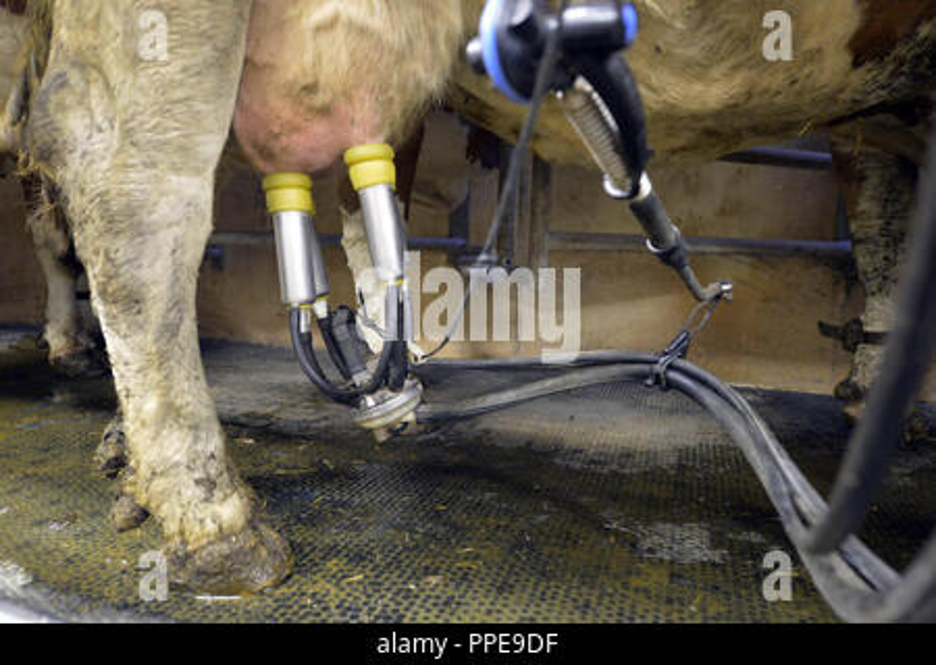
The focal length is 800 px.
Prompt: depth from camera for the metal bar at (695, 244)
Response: Approximately 163 centimetres

